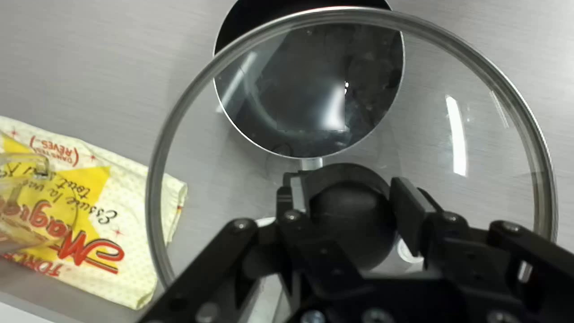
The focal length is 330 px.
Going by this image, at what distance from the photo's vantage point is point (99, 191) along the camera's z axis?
1.949ft

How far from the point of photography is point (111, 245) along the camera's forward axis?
1.966 ft

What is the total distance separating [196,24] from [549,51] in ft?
1.739

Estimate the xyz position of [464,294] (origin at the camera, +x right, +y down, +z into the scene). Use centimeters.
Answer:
(4.3, 3.2, 8.1)

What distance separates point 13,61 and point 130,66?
23.3 cm

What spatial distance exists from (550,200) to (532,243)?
0.115m

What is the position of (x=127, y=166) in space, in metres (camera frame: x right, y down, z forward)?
(-0.284, 0.007, 0.582)

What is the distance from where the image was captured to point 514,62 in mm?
479

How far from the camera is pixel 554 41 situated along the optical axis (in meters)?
0.467

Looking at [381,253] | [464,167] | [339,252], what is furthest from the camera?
[464,167]

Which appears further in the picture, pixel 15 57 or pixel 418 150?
pixel 15 57

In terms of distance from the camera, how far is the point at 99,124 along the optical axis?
0.585 meters

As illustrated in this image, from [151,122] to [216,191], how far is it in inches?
6.46

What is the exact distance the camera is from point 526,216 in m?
0.500

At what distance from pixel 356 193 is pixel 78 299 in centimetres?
62.3

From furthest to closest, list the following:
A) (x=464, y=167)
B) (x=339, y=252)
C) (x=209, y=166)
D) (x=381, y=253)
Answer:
(x=209, y=166)
(x=464, y=167)
(x=381, y=253)
(x=339, y=252)

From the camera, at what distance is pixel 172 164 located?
0.575 metres

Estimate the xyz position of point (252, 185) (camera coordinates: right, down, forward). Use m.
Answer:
(-0.061, 0.040, 0.559)

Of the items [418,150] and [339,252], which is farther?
[418,150]

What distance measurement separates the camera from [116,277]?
1.983 ft

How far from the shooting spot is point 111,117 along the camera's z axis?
58.0 centimetres

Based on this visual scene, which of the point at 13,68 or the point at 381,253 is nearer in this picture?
the point at 381,253

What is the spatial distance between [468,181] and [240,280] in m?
0.495
